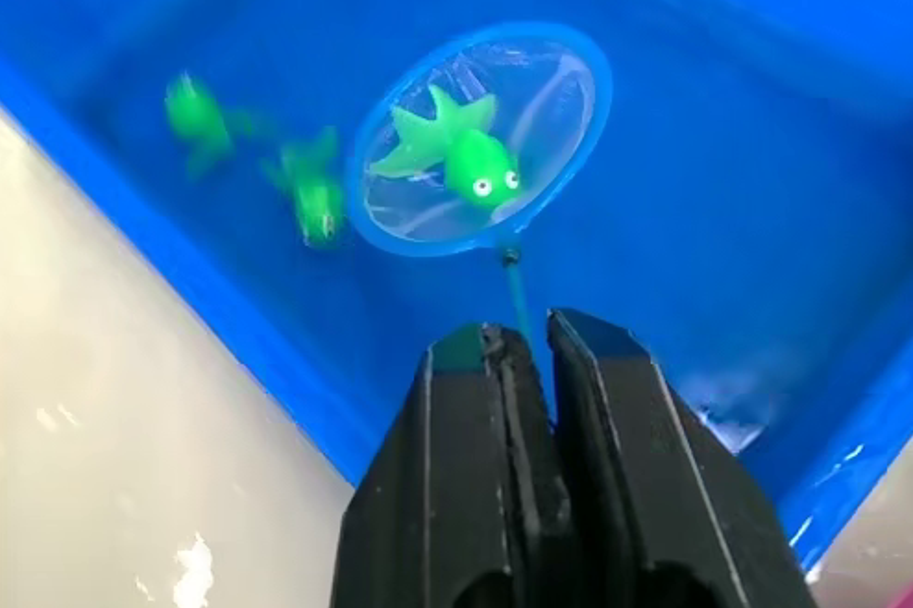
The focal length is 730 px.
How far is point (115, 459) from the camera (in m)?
0.252
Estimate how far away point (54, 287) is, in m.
0.289
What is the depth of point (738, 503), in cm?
6.0
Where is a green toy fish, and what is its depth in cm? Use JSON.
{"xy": [457, 158], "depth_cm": 18.7}
